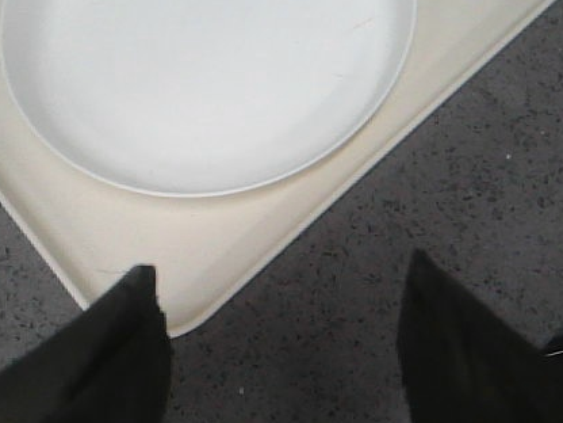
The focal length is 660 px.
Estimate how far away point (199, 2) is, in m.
0.318
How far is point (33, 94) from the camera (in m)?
0.293
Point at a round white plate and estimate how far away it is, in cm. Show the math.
Position in the image: (209, 21)
Endpoints: (2, 30), (412, 30)
Apparent size = 412 − 2 = 410 px
Physical size ≈ 18.3 cm
Depth = focal length × physical size ÷ apparent size = 660 × 18.3 ÷ 410 = 29.5 cm
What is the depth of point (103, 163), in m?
0.285
